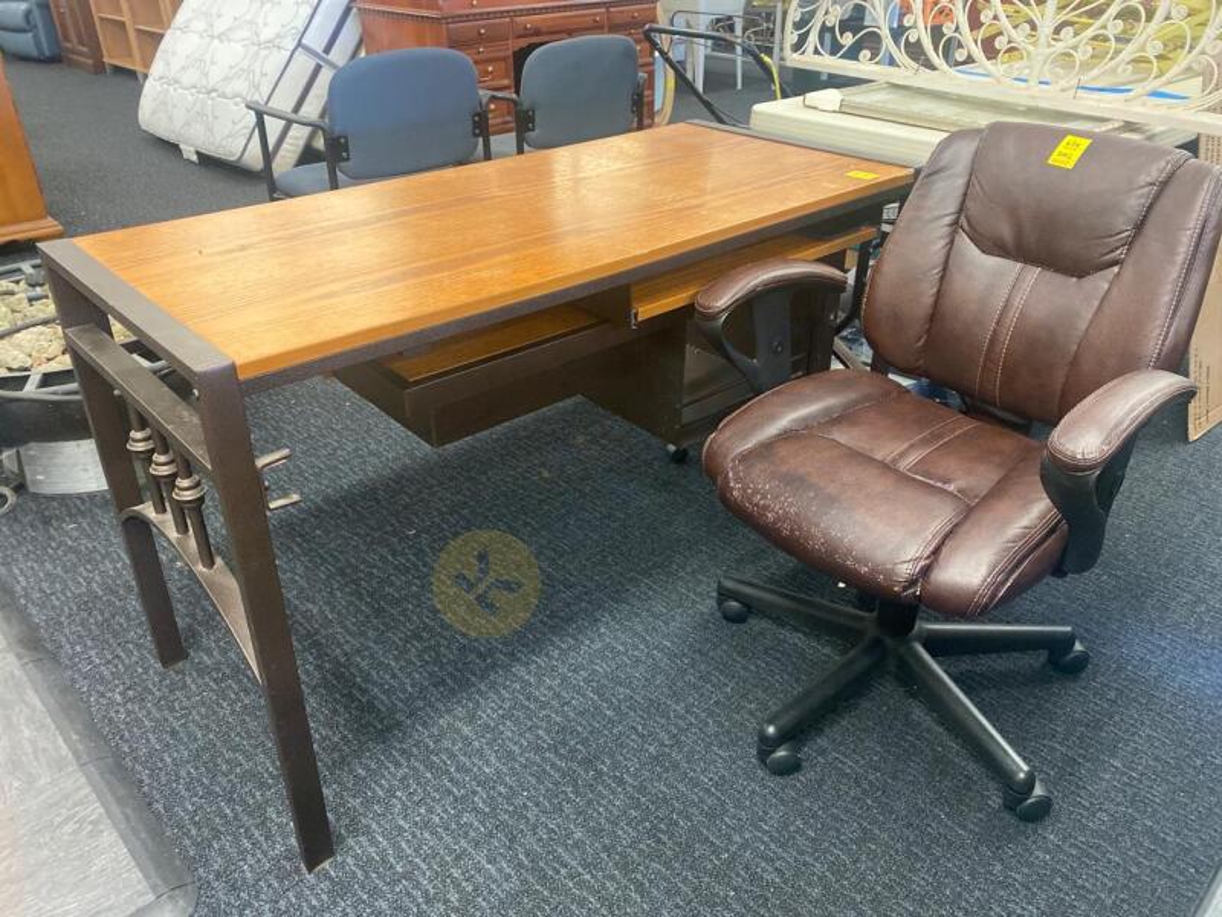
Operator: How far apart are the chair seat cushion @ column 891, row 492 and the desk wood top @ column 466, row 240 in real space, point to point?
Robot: 0.80 m
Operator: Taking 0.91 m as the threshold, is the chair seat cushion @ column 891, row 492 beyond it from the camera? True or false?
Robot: true
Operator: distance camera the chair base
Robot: 2.34 m
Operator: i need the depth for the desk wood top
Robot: 2.21 m
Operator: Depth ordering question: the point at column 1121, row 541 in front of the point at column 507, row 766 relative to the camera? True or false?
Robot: false
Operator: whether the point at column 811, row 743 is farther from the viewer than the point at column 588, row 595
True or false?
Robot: false
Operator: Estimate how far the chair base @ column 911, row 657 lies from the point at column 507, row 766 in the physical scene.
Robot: 0.73 m
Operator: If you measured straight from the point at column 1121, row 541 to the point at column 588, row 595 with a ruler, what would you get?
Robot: 1.14 m
